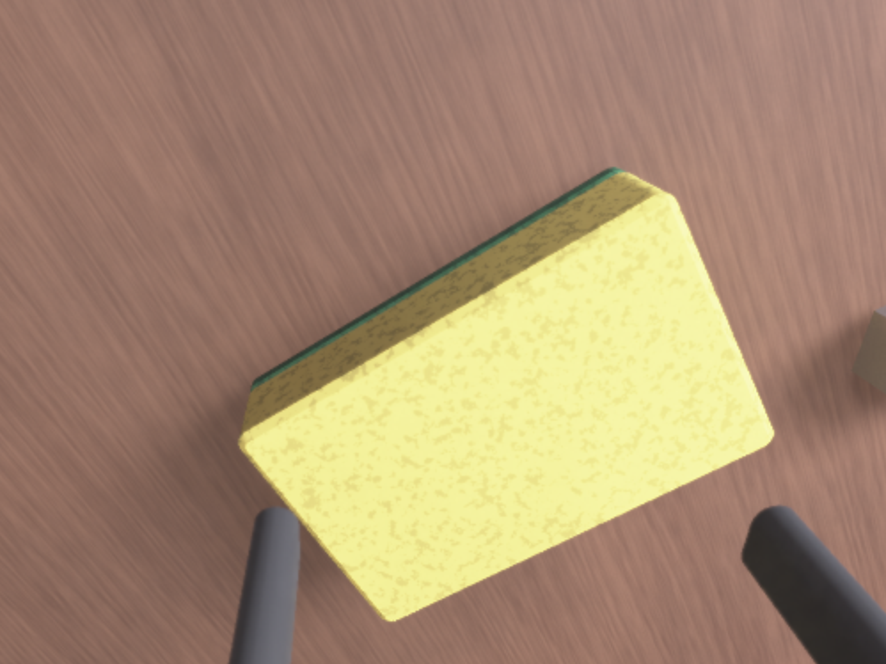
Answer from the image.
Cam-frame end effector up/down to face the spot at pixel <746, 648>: down
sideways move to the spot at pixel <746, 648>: right by 5 inches
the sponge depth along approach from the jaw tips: 3 inches
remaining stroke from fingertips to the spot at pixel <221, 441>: 4 inches
